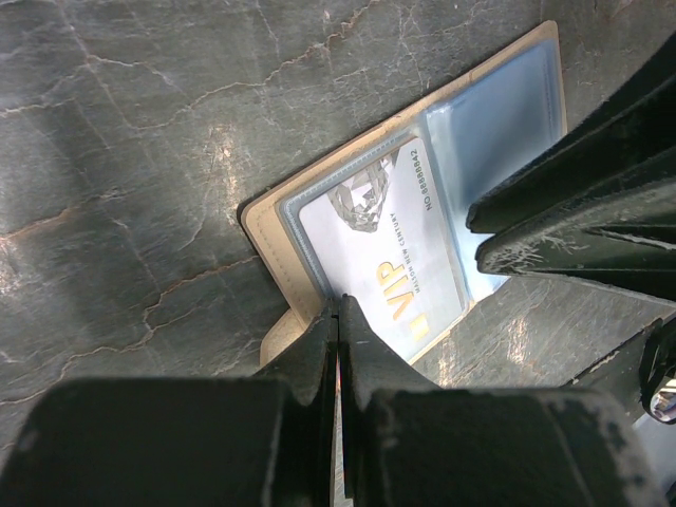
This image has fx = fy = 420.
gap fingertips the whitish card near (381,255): 2.7 cm
